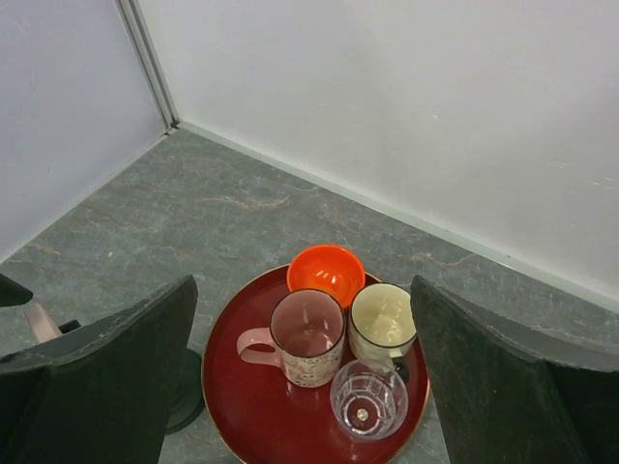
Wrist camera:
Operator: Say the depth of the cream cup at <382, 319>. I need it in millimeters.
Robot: 538 mm.
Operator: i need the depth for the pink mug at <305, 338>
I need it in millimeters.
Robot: 529 mm.
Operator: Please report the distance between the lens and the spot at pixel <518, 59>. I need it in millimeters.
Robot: 436 mm.
